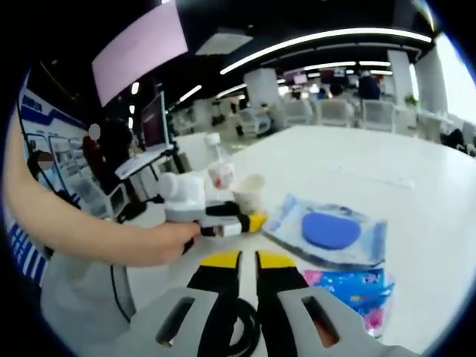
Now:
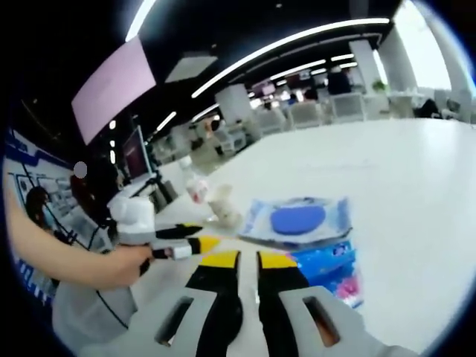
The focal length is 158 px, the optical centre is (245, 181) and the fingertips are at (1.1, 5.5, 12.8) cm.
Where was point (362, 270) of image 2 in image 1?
[393, 305]
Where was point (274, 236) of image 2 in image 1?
[302, 244]
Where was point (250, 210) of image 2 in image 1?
[281, 206]
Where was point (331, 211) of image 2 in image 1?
[366, 232]
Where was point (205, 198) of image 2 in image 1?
[230, 186]
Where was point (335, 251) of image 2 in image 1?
[367, 278]
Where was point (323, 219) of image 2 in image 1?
[357, 238]
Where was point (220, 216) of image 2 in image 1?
[245, 210]
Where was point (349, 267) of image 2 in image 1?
[381, 300]
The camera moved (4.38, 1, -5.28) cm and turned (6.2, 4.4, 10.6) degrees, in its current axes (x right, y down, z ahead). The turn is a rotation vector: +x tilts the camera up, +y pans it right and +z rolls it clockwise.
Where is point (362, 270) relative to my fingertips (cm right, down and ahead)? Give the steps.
Match in image 1: (393, 305)
Lens distortion: too large to triangulate
Estimated depth ≈ 14.2 cm
Right of the camera ≈ 15.6 cm
Down from the camera ≈ 11.8 cm
From the fingertips = (right, down, depth) - fingertips = (15.6, 11.8, 14.2) - (1.1, 5.5, 12.8) = (14.5, 6.3, 1.4) cm
Between the fingers? no
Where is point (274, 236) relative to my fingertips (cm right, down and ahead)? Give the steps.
Match in image 1: (302, 244)
Lens distortion: too large to triangulate
Estimated depth ≈ 26.6 cm
Right of the camera ≈ 5.1 cm
Down from the camera ≈ 9.7 cm
From the fingertips = (right, down, depth) - fingertips = (5.1, 9.7, 26.6) - (1.1, 5.5, 12.8) = (4.0, 4.2, 13.8) cm
Between the fingers? no
